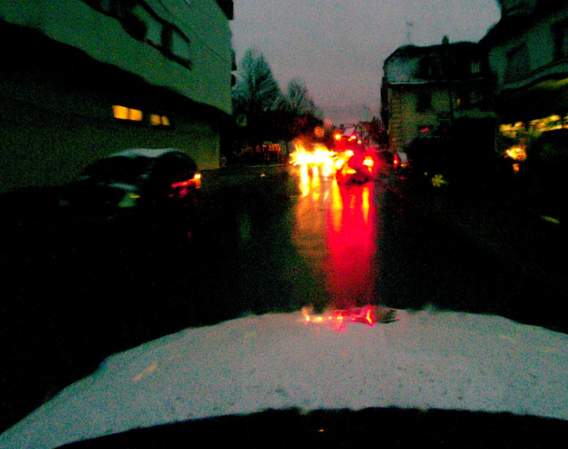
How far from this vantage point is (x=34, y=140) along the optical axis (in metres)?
10.8

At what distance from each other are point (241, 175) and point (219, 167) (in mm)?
3919

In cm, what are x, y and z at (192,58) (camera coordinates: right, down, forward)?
(-394, -717, 1880)

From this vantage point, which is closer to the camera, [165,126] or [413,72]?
[165,126]

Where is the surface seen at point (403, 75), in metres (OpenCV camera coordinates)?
(9.57, -11.60, 32.12)

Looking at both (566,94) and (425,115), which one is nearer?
(566,94)

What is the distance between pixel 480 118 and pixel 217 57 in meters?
19.7

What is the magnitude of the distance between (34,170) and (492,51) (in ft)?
67.1

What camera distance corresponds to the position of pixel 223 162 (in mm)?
30315

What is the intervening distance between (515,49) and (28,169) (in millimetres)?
19109

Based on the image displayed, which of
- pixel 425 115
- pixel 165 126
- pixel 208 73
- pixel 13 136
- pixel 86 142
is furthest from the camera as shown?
pixel 425 115

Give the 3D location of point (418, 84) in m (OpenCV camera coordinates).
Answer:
(10.58, -10.61, 31.17)

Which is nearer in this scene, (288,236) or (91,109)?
(288,236)

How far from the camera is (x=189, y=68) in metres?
18.6

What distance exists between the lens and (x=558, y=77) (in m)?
12.7

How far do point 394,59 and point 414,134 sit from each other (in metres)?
6.77

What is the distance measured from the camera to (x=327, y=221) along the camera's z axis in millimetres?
9083

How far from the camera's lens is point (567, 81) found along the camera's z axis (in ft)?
44.3

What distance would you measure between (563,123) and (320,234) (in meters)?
12.6

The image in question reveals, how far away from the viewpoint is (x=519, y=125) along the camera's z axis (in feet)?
62.6

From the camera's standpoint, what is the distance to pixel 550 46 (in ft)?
47.9

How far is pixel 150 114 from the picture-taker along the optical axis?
16861 millimetres

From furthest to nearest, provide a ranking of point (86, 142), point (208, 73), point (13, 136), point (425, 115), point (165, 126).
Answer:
1. point (425, 115)
2. point (208, 73)
3. point (165, 126)
4. point (86, 142)
5. point (13, 136)
